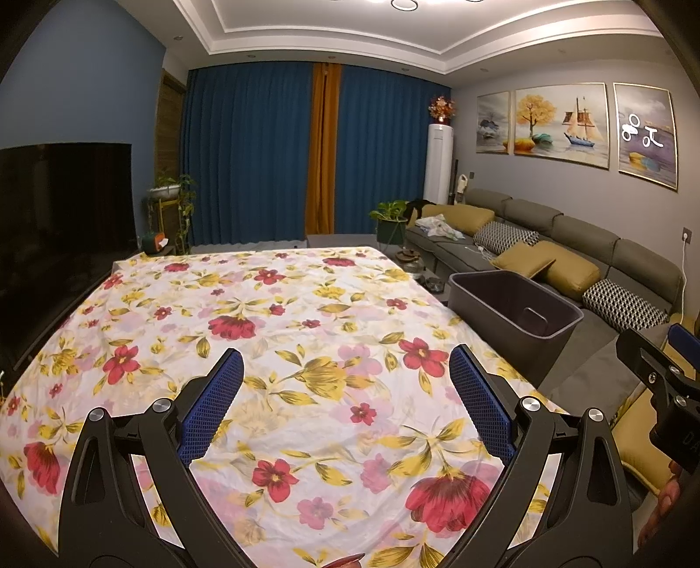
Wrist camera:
Measured in 3D, the distance from pixel 555,156 to pixel 308,84 is ten feet.
Between pixel 529,127 and pixel 459,151, the one that lies farther from the camera is pixel 459,151.
Of pixel 541,144 and pixel 453,132, the more remote from the camera is pixel 453,132.
The estimated depth of pixel 308,84 from the camera is nine feet.
Between pixel 312,66 and pixel 555,156, the more distant from the lens is pixel 312,66.
